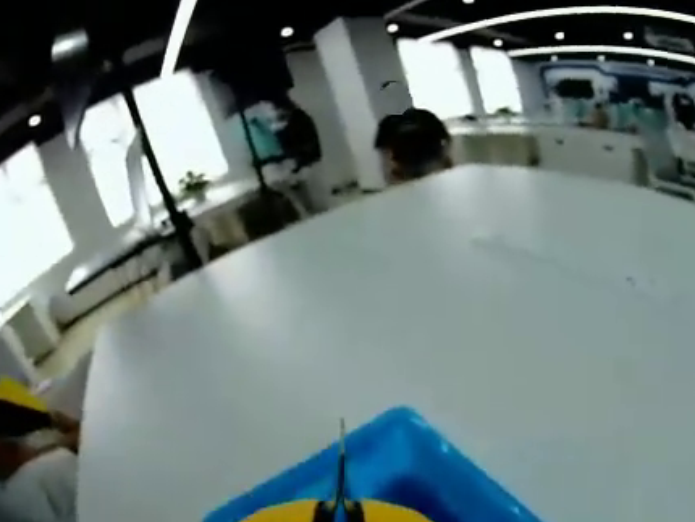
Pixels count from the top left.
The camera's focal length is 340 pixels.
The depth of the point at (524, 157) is 2.753 m.
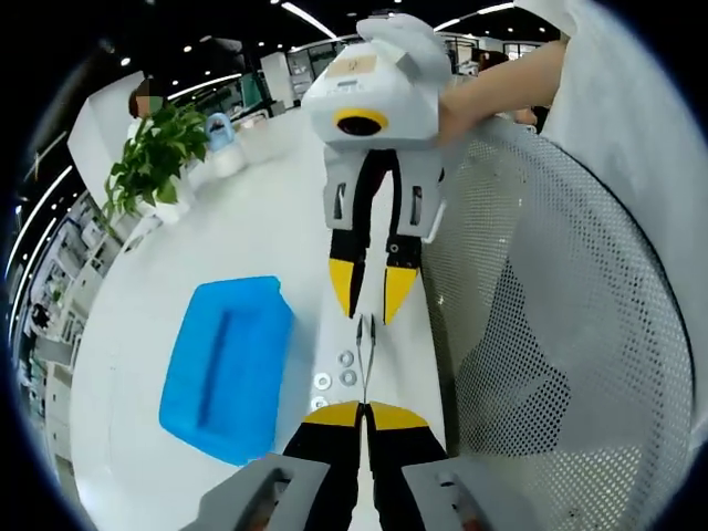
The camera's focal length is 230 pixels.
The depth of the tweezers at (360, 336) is 0.216 m.
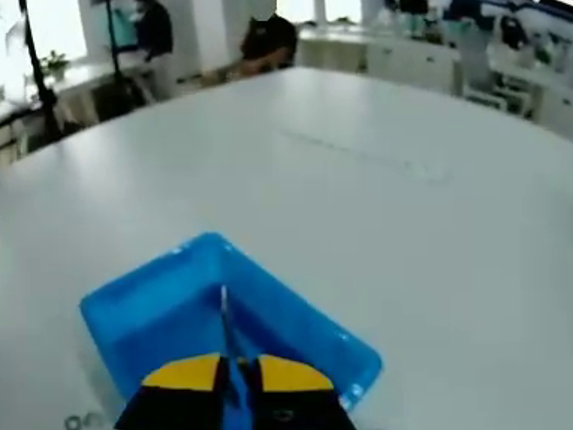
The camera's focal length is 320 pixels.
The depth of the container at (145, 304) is 0.220 m.
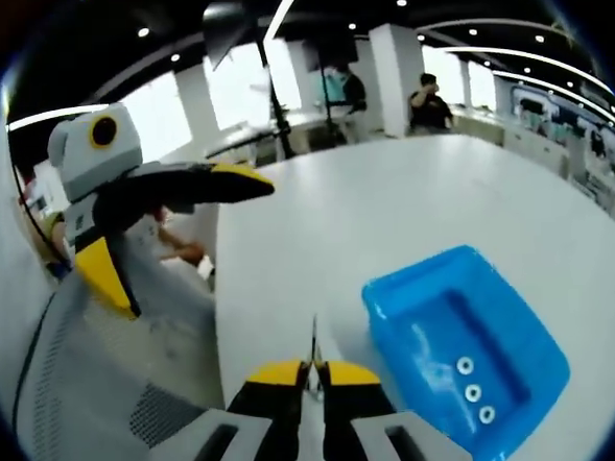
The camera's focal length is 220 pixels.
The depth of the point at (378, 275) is 0.235 m.
